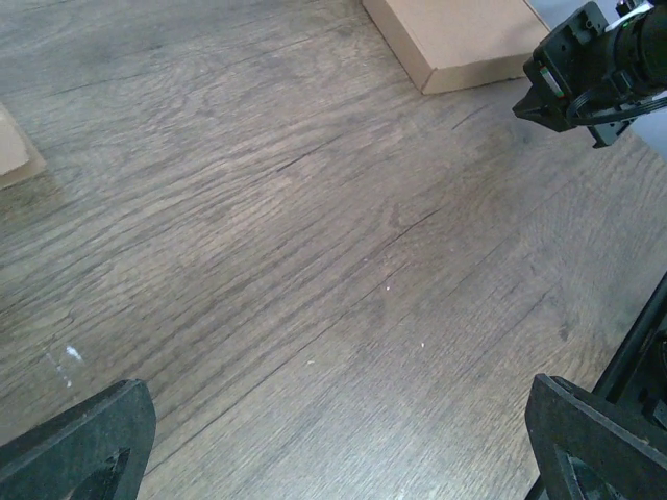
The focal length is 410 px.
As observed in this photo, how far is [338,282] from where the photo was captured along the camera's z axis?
30.6cm

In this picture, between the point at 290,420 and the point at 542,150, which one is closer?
the point at 290,420

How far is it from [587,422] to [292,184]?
0.283m

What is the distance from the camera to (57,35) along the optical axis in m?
0.327

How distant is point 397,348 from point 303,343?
6.9cm

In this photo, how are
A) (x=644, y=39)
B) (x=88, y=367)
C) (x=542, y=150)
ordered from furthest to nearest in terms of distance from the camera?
1. (x=542, y=150)
2. (x=644, y=39)
3. (x=88, y=367)

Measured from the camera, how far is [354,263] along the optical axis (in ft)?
1.038

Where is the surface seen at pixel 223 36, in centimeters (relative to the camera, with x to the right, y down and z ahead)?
(-10.6, -20.2, 37.6)

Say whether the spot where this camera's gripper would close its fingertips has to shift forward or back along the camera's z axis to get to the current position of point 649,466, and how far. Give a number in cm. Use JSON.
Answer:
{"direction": "back", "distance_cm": 3.6}

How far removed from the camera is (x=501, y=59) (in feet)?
1.419

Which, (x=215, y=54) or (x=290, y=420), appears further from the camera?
(x=215, y=54)

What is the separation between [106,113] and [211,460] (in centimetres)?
26.2

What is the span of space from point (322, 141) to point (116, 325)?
217mm

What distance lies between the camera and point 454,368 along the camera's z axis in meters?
0.303

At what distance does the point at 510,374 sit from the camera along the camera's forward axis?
0.314 metres

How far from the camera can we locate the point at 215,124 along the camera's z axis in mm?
334

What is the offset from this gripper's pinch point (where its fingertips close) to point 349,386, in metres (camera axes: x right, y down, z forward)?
(0.007, 0.056, 0.181)

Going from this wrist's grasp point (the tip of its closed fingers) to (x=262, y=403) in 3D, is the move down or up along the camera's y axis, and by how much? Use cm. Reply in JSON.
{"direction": "down", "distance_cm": 6.0}

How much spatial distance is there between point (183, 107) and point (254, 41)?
10.9cm

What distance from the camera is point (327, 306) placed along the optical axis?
0.969 feet

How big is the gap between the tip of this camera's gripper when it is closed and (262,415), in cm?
17.9

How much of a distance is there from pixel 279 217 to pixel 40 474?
0.261 meters

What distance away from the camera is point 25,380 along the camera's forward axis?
0.746 feet

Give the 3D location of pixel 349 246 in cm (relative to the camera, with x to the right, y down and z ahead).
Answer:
(0.9, -0.6, 32.1)

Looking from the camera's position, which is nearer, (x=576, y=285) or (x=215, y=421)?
(x=215, y=421)

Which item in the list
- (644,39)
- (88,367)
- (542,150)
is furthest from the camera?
(542,150)

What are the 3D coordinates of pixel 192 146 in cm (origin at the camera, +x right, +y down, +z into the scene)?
(-11.4, -8.4, 31.9)
